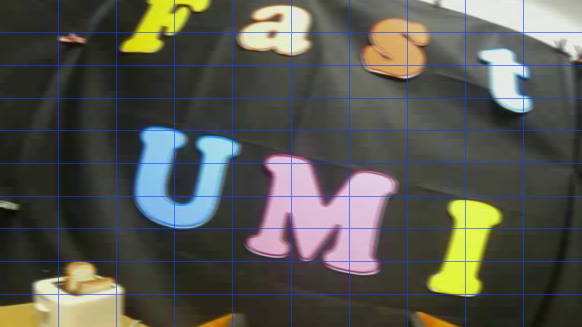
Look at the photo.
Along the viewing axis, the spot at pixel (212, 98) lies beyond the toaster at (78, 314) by 44 cm.
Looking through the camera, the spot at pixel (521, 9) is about 96 cm away.
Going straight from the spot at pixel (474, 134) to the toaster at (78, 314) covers 110 cm.
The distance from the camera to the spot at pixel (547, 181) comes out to 75 cm.
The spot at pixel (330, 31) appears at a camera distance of 95 cm.
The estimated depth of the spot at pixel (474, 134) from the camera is 82 cm.
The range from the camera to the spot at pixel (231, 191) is 85 cm.
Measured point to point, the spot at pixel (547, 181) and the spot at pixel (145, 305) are 126 cm apart.
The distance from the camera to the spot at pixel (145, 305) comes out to 80 cm.
